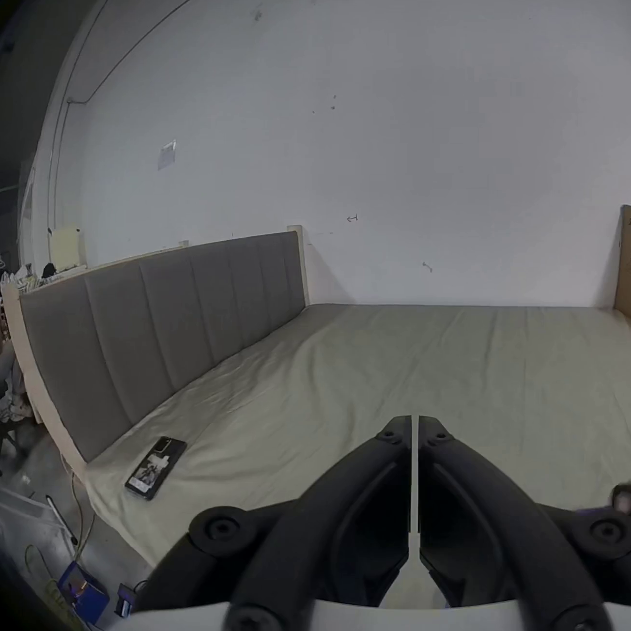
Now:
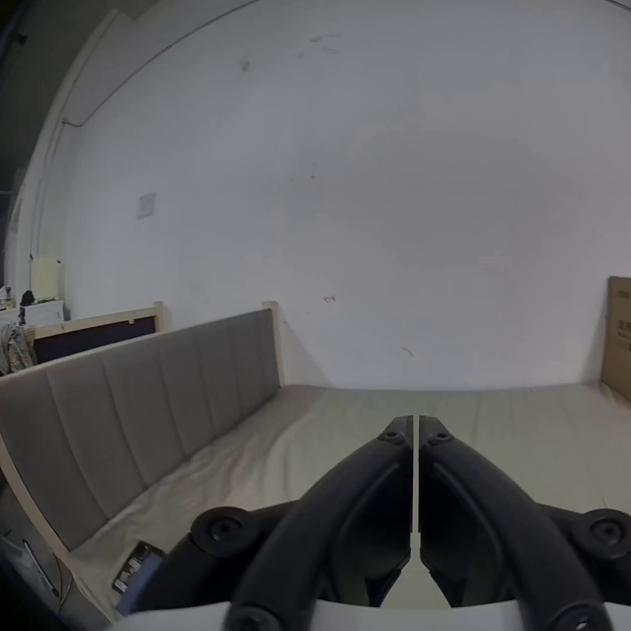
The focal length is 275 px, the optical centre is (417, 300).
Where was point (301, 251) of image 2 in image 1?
[324, 176]
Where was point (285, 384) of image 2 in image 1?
[310, 303]
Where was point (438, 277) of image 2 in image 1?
[456, 195]
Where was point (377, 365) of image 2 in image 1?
[399, 281]
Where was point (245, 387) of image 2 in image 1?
[272, 302]
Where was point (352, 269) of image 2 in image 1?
[374, 190]
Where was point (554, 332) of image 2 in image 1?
[568, 254]
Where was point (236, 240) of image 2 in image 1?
[260, 173]
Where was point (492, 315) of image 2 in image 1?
[508, 232]
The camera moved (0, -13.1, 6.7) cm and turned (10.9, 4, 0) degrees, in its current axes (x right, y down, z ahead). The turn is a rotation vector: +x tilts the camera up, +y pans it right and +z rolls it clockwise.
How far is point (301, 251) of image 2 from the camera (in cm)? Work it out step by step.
Same point in image 1: (324, 176)
Lens distortion: too large to triangulate
Depth ≈ 112.3 cm
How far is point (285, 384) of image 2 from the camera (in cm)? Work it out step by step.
Same point in image 1: (310, 303)
Lens distortion: too large to triangulate
Depth ≈ 117.2 cm
